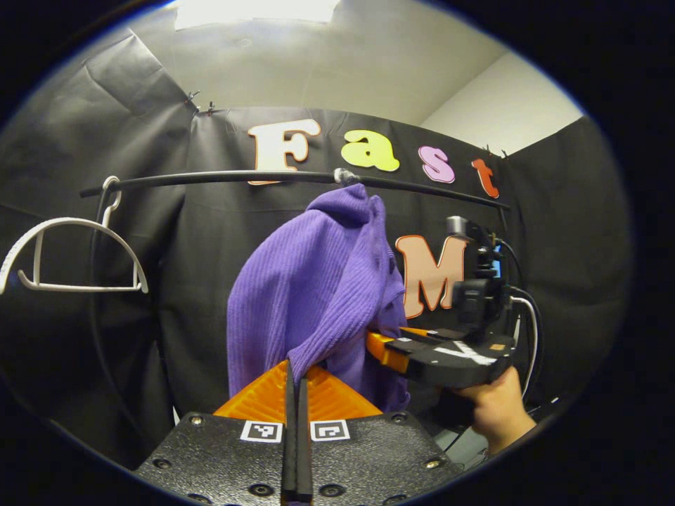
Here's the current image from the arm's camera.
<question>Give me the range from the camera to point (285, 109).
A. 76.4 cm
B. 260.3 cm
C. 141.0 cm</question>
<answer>A</answer>
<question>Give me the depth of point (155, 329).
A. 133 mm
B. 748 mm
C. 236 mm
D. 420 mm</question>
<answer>D</answer>
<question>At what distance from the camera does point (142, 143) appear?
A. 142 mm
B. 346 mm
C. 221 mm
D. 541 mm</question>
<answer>B</answer>
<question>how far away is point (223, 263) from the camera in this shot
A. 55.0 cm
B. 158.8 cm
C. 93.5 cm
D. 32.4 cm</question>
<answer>A</answer>
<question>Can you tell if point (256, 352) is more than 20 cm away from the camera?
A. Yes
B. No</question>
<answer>B</answer>
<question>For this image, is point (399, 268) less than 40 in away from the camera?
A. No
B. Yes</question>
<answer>B</answer>
